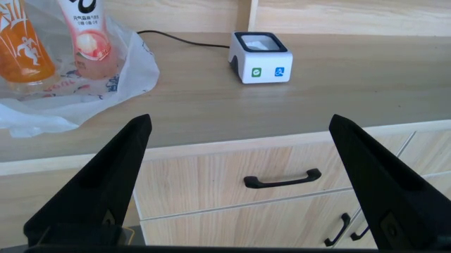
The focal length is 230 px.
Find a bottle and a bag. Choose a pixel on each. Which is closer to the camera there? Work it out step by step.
Bottle: at (94, 52), depth ≈ 37.1 cm
Bag: at (52, 111), depth ≈ 26.9 cm
Compare the depths: 26.9 < 37.1
Answer: bag
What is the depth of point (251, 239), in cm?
47.6
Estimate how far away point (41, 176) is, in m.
0.273
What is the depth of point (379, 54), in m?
0.633
